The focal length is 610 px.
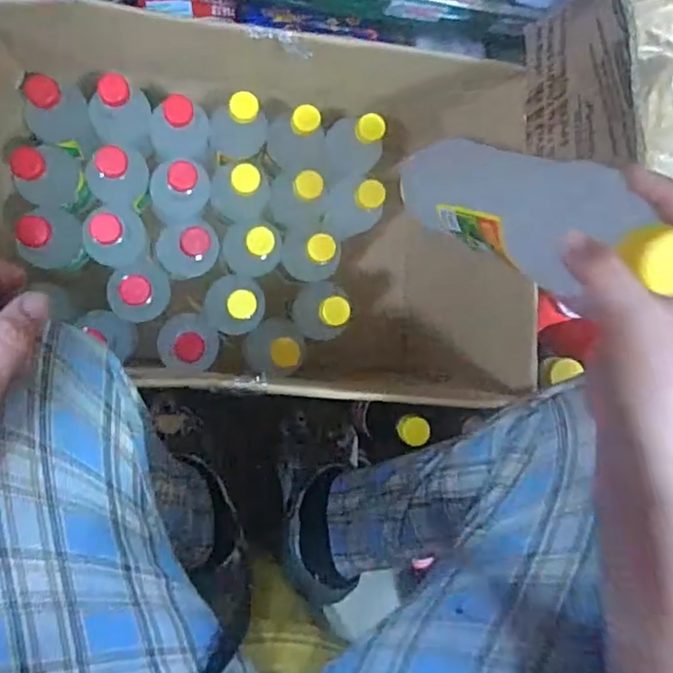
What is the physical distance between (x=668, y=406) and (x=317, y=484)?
43.6cm

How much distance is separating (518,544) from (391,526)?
0.185 metres

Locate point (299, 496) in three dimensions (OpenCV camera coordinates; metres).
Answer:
(-0.042, 0.168, 0.682)

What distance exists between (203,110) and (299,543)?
0.472m

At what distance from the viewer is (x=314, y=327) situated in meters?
0.674

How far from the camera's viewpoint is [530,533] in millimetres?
414

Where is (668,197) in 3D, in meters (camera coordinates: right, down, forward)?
(0.167, -0.072, 0.320)

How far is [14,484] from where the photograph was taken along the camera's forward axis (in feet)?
0.943

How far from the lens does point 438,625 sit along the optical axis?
1.369ft

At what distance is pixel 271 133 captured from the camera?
654 mm

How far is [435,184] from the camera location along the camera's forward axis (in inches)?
20.18

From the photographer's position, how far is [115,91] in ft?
1.791

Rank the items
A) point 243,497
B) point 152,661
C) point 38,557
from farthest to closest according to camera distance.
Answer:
point 243,497, point 152,661, point 38,557

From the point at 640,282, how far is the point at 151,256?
48.0 cm

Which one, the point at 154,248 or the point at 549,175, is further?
the point at 154,248

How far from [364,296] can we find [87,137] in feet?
1.284

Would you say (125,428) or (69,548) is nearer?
(69,548)

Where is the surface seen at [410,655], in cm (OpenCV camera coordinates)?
(4.3, 19.6, 41.5)

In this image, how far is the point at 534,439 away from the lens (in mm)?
432

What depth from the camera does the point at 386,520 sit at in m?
0.589

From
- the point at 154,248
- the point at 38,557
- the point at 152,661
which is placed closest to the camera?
the point at 38,557

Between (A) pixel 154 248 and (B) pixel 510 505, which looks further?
(A) pixel 154 248

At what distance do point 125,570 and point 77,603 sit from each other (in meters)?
0.031
